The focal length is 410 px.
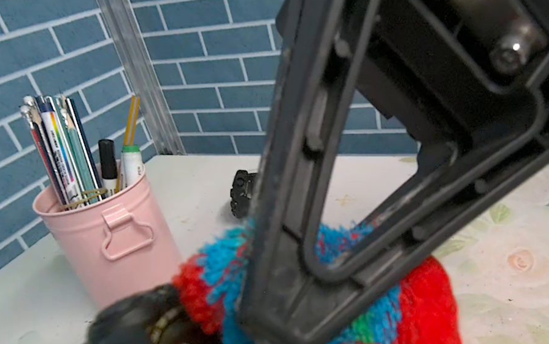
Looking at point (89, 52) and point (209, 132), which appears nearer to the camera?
point (89, 52)

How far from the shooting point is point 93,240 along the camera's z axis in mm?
370

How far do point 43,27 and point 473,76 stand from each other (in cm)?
70.7

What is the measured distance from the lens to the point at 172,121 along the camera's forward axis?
0.83 metres

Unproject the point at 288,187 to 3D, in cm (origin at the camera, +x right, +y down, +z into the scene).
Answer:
(0.3, 0.3, 7.1)

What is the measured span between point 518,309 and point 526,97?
0.29 m

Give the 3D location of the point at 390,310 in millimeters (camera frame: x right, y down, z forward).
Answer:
(24, 27, 79)

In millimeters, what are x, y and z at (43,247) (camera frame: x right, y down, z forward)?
(-284, 95, 582)

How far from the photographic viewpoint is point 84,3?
0.73 meters

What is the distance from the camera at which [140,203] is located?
392 millimetres

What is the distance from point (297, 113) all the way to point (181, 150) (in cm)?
79.2

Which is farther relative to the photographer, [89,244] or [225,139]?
[225,139]

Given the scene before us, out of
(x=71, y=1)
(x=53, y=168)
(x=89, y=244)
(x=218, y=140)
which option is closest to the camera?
(x=89, y=244)

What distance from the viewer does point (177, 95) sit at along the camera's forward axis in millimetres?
802

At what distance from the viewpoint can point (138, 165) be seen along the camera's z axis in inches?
15.94

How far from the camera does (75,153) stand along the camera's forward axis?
0.41m

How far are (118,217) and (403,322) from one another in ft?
1.11

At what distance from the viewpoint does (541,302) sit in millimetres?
296

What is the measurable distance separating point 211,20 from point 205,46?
42 mm

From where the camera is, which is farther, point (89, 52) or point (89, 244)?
point (89, 52)

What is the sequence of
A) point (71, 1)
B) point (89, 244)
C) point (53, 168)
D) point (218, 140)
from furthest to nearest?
1. point (218, 140)
2. point (71, 1)
3. point (53, 168)
4. point (89, 244)

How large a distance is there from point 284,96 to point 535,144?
0.05 m

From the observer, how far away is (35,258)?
1.841ft
